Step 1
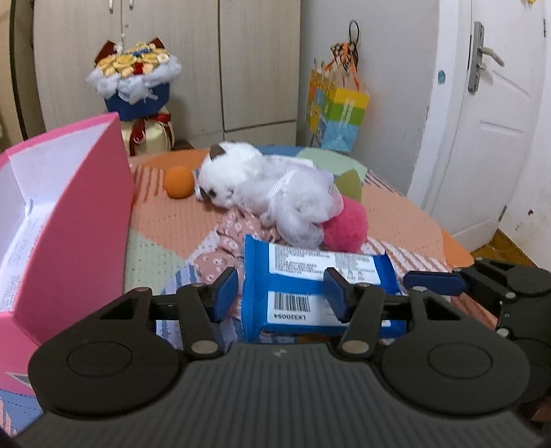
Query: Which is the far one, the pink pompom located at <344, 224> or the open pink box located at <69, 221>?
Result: the pink pompom
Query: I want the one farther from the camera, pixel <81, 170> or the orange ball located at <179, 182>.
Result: the orange ball located at <179, 182>
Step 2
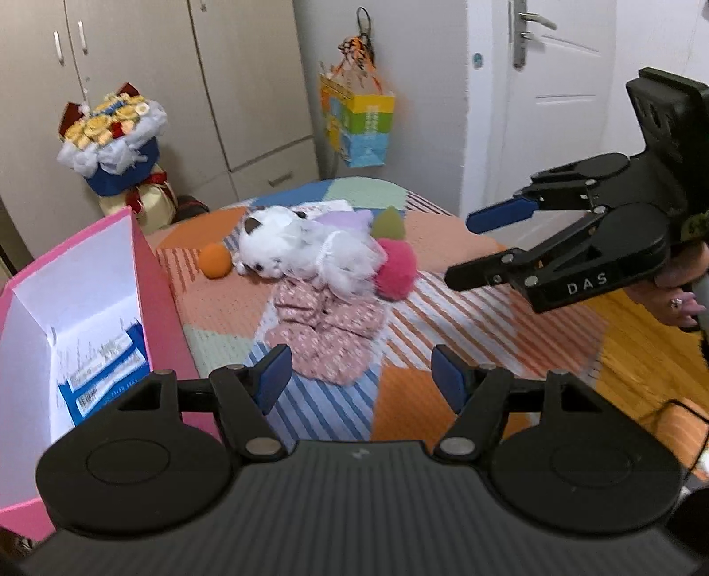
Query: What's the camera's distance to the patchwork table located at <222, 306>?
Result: 33.0 centimetres
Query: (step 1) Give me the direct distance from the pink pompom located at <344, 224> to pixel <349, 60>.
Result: 67.4 centimetres
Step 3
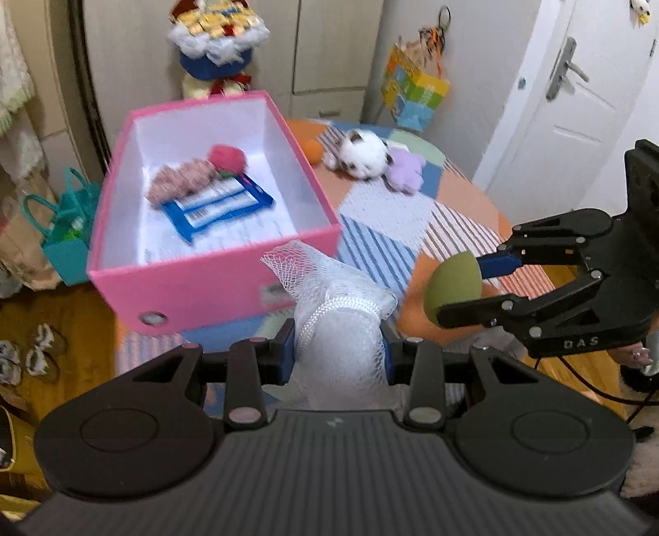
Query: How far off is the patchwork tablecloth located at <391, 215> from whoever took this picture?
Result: 42.5 centimetres
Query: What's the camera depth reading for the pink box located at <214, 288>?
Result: 23.3 centimetres
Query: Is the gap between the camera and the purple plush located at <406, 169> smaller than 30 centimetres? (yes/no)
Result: no
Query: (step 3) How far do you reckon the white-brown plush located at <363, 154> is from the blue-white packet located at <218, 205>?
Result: 20.8 centimetres
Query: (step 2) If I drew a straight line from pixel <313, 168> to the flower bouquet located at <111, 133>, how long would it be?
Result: 81.2 centimetres
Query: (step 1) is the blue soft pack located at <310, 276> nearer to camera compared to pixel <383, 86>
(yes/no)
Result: yes
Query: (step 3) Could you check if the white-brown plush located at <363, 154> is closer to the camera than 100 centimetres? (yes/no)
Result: yes
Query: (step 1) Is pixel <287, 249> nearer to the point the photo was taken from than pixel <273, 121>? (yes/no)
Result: yes
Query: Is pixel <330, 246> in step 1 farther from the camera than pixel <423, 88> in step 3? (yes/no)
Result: no
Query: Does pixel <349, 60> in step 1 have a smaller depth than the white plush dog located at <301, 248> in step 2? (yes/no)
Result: no
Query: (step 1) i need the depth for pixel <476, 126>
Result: 59.0 centimetres
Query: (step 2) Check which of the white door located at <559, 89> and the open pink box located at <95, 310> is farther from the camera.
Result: the white door
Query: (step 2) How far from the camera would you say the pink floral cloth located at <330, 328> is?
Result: 28.1 centimetres
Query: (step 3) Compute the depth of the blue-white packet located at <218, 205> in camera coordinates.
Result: 35.0 centimetres
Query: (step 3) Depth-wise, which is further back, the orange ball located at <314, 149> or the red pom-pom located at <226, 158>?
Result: the orange ball
